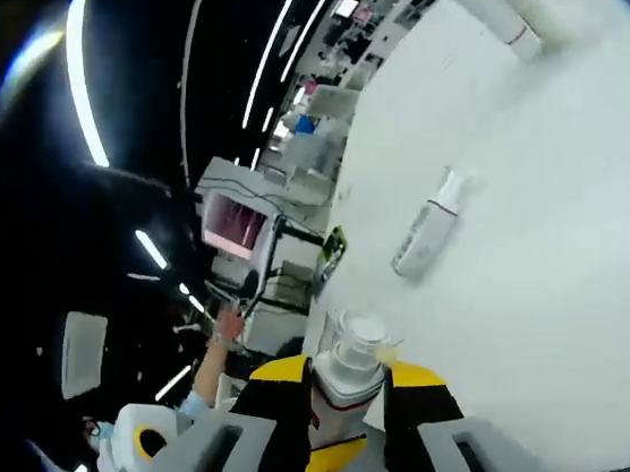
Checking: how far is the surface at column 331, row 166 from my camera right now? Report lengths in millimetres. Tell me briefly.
The surface at column 331, row 166 has a depth from the camera of 2641mm.
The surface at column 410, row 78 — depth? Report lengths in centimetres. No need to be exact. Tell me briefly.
The distance from the camera to the surface at column 410, row 78 is 45cm.
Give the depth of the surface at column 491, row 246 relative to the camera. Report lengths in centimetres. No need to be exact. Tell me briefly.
The surface at column 491, row 246 sits 15cm from the camera.
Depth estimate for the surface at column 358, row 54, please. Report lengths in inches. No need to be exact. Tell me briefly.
Measured from the camera, the surface at column 358, row 54 is 76in away.
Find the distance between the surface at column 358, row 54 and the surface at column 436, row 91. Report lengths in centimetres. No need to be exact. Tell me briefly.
From the surface at column 358, row 54 to the surface at column 436, row 91 it is 231cm.
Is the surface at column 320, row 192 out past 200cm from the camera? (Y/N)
Y.
